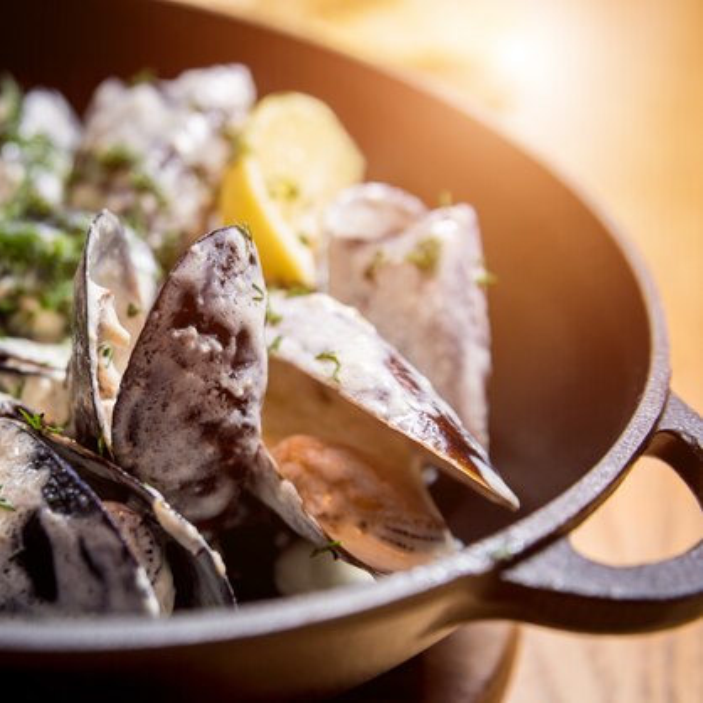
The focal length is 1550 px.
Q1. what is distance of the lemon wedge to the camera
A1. 0.401 m

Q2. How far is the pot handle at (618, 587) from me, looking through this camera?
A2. 0.256 m

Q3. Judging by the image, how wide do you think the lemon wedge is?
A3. 0.035 m

